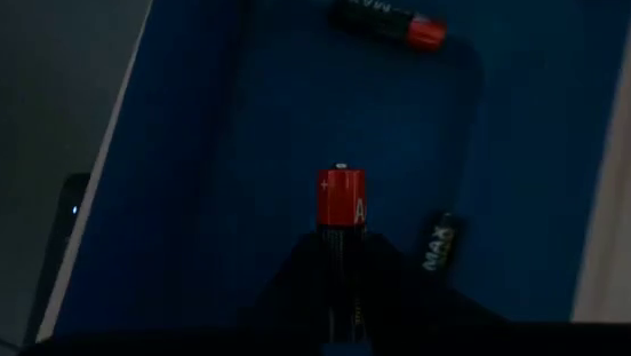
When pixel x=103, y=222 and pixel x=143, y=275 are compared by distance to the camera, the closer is pixel x=103, y=222.
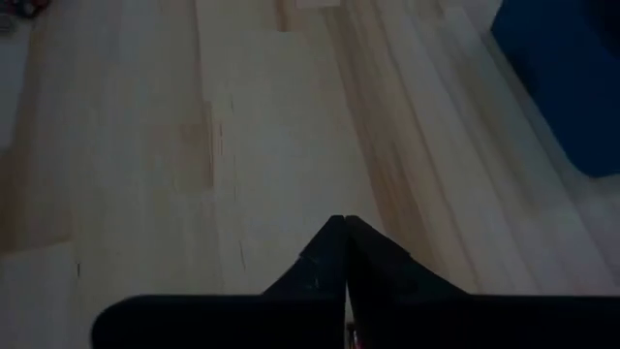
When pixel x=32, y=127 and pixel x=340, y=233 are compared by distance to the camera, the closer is pixel x=340, y=233.
